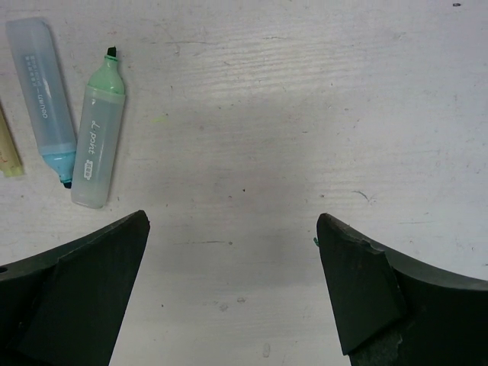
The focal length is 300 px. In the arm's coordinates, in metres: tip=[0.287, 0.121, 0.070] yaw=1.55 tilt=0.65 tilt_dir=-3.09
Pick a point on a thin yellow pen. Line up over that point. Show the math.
Thin yellow pen: at (11, 165)
Where the gripper would land: (240, 191)
Gap right in the picture ≈ -0.153 m
Gap up in the picture ≈ 0.018 m
Picture right, in the arm's axes = (cos(yaw), sin(yaw)) = (cos(1.55), sin(1.55)) = (0.021, 1.000)
Picture up, in the arm's axes = (-sin(yaw), cos(yaw)) = (-1.000, 0.021)
Move = gap right × picture right + gap up × picture up = -0.153 × (0.021, 1.000) + 0.018 × (-1.000, 0.021) = (-0.021, -0.153) m
Goal = tip + move = (0.287, 0.121) + (-0.021, -0.153) = (0.266, -0.032) m
Length of the move = √((-0.021)² + (-0.153)²) = 0.154 m
Lined up before the move (within 0.02 m)? 0.154 ≥ 0.02, so no
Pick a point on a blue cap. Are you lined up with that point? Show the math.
Blue cap: at (62, 163)
Where the gripper would land: (240, 191)
Gap right in the picture ≈ -0.115 m
Gap up in the picture ≈ 0.020 m
Picture right, in the arm's axes = (cos(yaw), sin(yaw)) = (cos(1.55), sin(1.55)) = (0.021, 1.000)
Picture up, in the arm's axes = (-sin(yaw), cos(yaw)) = (-1.000, 0.021)
Move = gap right × picture right + gap up × picture up = -0.115 × (0.021, 1.000) + 0.020 × (-1.000, 0.021) = (-0.022, -0.115) m
Goal = tip + move = (0.287, 0.121) + (-0.022, -0.115) = (0.265, 0.006) m
Length of the move = √((-0.022)² + (-0.115)²) = 0.117 m
Lined up (within 0.02 m)? 0.117 ≥ 0.02, so no
